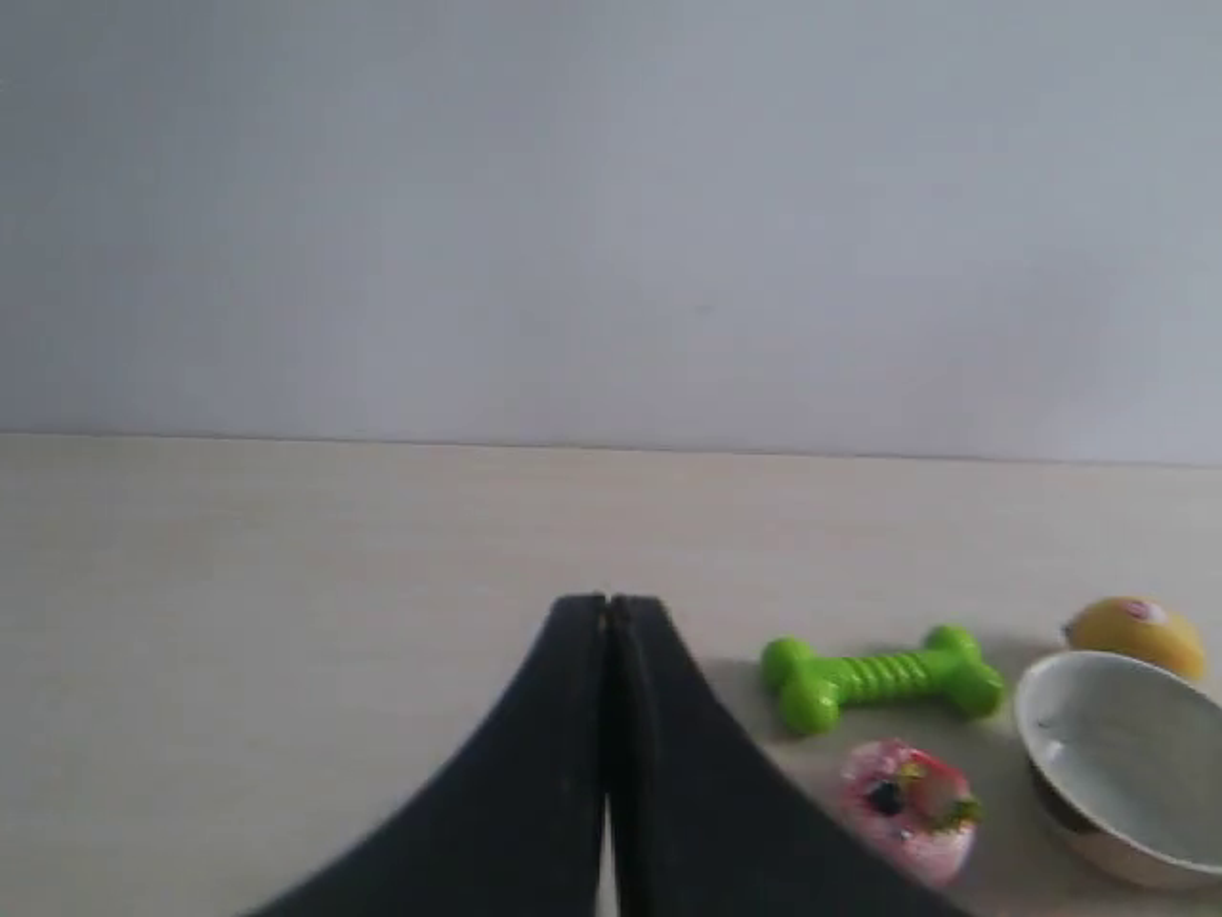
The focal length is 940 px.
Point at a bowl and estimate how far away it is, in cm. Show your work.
Location: (1129, 757)
Opposite edges: (1116, 654), (1116, 875)
Size in pixels = 875 − 654 = 221 px
True size ≈ 12.0 cm
Depth = focal length × true size / size in pixels = 940 × 12.0 / 221 = 51.0 cm
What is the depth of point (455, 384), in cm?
69.5
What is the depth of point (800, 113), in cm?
59.6
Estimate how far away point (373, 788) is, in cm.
47.3
